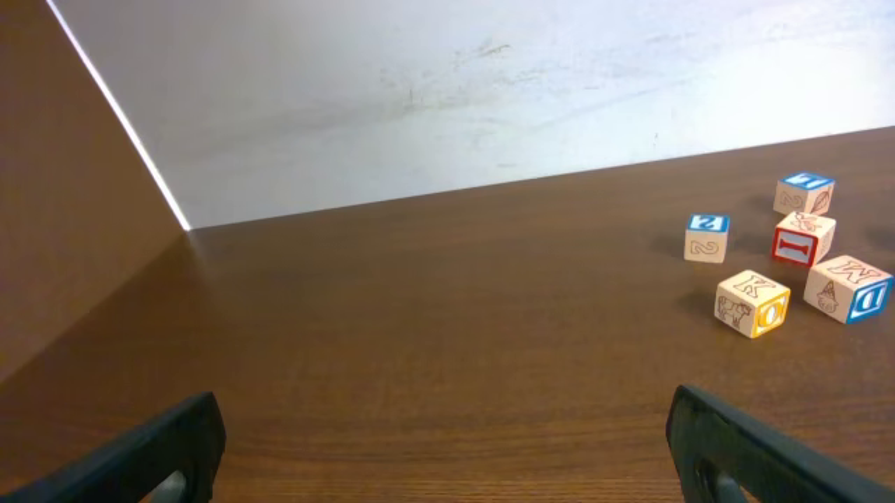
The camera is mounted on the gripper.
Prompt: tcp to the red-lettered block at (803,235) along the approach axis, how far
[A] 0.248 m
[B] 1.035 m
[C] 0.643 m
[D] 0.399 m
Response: [A]

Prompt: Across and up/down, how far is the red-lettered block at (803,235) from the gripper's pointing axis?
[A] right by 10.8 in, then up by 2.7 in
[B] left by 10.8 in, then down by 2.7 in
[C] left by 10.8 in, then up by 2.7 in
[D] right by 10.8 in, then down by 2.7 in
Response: [D]

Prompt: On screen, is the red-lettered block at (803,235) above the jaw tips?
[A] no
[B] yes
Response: [B]

